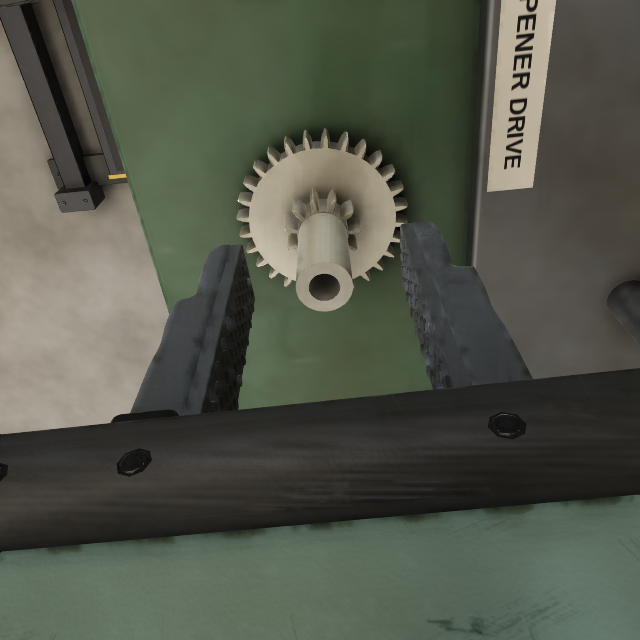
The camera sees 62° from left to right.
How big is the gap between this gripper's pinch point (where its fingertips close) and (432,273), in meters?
0.043

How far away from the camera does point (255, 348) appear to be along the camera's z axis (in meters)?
0.227

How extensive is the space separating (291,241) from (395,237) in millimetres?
38

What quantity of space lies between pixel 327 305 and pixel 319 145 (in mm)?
57

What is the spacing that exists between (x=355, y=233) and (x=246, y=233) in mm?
39

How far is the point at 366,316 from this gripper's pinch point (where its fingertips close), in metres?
0.060

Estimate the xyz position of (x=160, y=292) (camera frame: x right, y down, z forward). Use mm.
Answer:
(-361, -62, 1211)

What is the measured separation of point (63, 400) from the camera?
4.567ft

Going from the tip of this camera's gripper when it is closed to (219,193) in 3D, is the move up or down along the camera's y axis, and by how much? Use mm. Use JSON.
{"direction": "up", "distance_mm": 27}

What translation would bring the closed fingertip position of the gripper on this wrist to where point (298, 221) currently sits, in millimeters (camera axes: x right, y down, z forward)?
(-9, -16, 17)

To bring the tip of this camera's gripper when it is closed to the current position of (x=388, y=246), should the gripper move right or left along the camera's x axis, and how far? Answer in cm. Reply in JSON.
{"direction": "right", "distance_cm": 2.4}

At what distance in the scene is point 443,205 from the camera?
0.628ft

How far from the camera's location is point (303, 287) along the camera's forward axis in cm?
14.9

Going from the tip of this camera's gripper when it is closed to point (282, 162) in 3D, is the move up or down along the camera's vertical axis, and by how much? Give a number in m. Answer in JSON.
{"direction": "up", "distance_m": 0.034}

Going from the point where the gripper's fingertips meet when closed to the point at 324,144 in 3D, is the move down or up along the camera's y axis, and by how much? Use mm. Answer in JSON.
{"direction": "up", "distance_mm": 39}

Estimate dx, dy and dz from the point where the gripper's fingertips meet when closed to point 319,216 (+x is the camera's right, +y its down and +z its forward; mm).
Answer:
(-2, -15, 7)

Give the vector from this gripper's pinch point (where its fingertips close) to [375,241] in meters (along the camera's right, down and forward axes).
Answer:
(0.018, -0.010, 0.027)

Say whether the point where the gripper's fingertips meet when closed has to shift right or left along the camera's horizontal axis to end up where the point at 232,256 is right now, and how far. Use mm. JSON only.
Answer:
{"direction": "left", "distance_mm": 26}

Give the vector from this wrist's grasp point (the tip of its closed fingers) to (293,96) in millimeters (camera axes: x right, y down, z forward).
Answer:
(-10, -54, 8)

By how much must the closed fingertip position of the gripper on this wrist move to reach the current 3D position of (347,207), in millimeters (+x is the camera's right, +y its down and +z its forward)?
(8, -20, 13)
